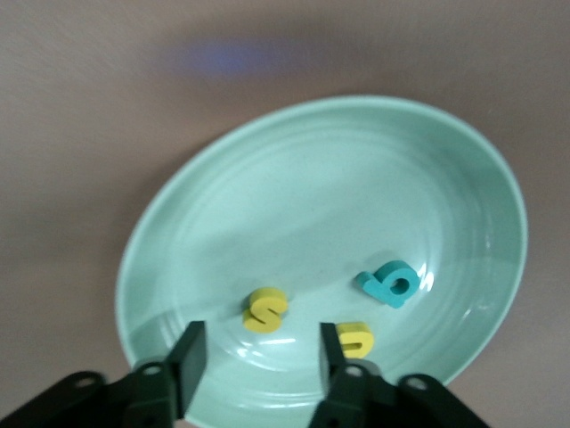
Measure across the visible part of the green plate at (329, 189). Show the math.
Physical size ≈ 18.7 cm
Opposite edges: (118, 321), (521, 198)
Apparent size = √((521 - 118)² + (321 - 198)²) = 421 px
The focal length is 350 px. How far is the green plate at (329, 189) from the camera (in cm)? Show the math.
Depth = focal length × physical size / apparent size = 350 × 18.7 / 421 = 15.5 cm
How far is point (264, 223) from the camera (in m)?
0.166
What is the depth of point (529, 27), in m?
0.152
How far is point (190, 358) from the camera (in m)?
0.133
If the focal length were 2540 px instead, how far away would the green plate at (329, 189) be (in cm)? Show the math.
Depth = focal length × physical size / apparent size = 2540 × 18.7 / 421 = 112.8 cm
